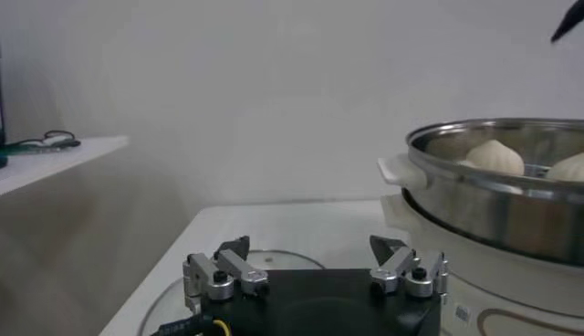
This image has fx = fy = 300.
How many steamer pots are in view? Just one.
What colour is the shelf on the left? The shelf on the left is white.
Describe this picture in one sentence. A robot gripper faces a white table by a plain wall, with a metal steamer pot holding pale buns on the right and a white shelf on the left.
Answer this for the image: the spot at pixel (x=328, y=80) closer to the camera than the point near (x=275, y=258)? no
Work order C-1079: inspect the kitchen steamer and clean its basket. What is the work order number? The work order number is C-1079.
